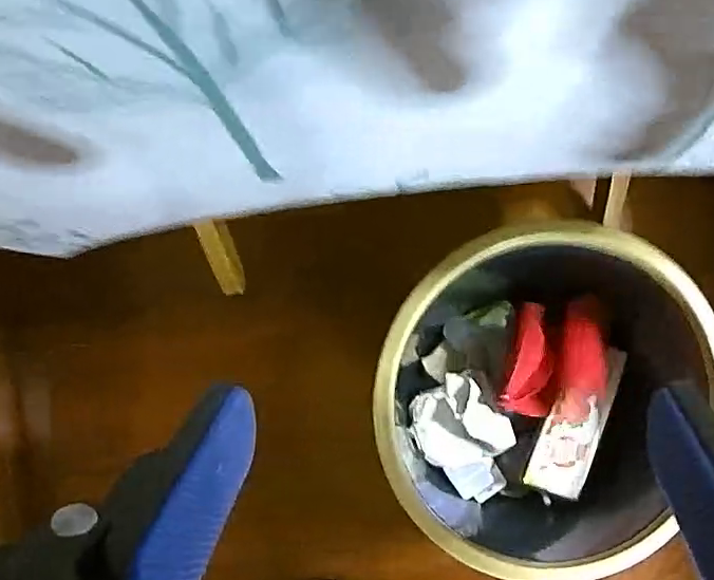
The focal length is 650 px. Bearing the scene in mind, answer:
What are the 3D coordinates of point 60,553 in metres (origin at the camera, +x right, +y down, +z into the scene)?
(-0.040, 0.035, 0.075)

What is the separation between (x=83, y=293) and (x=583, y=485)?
528 mm

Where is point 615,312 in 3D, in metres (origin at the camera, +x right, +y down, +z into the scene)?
(0.190, 0.019, 0.457)

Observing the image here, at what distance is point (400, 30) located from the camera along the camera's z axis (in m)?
0.10

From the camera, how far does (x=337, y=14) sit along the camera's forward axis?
0.10 m

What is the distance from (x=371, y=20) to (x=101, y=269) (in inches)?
24.82

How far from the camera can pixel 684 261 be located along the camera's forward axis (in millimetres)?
616

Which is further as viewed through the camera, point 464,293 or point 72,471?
point 72,471

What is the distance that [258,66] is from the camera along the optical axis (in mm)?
113

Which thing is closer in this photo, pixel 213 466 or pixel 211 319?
pixel 213 466

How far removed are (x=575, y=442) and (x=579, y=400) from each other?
3.2 cm

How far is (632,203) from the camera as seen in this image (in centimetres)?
63.0

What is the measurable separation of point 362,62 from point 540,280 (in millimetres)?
411

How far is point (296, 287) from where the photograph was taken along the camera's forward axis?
650 mm

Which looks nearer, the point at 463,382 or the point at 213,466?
the point at 213,466

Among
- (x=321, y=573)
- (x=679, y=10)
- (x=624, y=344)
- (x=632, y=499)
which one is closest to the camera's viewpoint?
(x=679, y=10)

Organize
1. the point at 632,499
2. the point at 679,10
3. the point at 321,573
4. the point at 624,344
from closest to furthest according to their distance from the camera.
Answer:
the point at 679,10 < the point at 632,499 < the point at 624,344 < the point at 321,573

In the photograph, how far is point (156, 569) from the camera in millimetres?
81

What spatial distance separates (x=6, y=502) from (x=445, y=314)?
1.704 ft

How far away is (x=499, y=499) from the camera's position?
506mm

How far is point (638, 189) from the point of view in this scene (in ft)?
2.07

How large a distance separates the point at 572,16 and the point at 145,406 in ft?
2.06

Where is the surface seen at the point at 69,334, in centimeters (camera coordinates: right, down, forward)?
(-31.4, 5.4, 66.2)
